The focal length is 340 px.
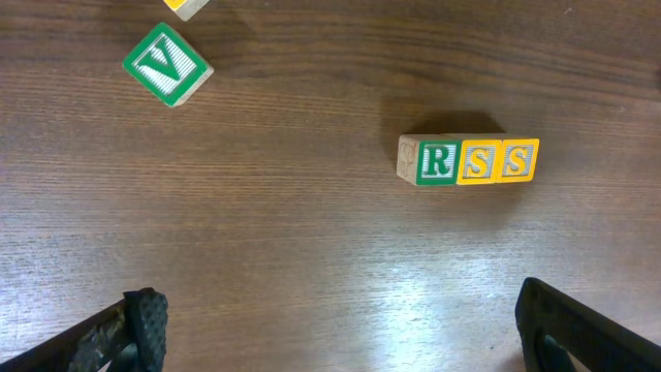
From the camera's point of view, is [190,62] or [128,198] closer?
[190,62]

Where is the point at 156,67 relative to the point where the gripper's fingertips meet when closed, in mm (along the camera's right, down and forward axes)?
(-87, -94, 73)

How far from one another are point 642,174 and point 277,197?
0.330 metres

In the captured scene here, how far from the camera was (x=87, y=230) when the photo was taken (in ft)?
0.692

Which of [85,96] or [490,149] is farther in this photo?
[490,149]

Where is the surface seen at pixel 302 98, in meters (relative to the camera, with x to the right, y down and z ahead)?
(-0.019, -0.057, 0.218)

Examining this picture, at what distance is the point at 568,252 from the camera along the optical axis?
12.18 inches

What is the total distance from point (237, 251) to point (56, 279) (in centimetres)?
11.5

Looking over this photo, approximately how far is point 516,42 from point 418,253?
0.569 feet

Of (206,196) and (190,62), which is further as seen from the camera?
(206,196)

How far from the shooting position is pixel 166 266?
0.751ft

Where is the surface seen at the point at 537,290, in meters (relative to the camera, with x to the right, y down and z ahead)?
(0.051, 0.025, 0.081)

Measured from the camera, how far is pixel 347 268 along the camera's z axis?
26.1 cm

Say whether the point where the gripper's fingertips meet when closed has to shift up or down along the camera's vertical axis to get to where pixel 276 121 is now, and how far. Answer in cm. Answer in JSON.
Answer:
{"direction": "up", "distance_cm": 7.6}

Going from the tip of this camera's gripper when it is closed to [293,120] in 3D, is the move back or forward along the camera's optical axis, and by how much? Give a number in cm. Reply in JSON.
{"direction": "forward", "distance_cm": 12.5}

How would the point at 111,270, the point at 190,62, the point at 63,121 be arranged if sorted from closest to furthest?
1. the point at 190,62
2. the point at 63,121
3. the point at 111,270

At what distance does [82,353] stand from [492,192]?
0.905 ft

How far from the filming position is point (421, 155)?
0.214 meters

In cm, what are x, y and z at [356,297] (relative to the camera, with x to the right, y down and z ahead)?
(2.1, 8.9, 27.1)

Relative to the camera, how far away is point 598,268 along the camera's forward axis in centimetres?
32.4

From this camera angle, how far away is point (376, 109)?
231 millimetres

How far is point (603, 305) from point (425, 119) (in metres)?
0.291

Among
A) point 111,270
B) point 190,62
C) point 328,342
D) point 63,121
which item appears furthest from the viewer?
point 328,342

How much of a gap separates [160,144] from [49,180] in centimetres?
6.7

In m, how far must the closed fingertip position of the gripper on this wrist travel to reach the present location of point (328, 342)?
0.206

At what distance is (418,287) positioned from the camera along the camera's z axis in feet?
0.926

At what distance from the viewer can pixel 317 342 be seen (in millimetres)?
275
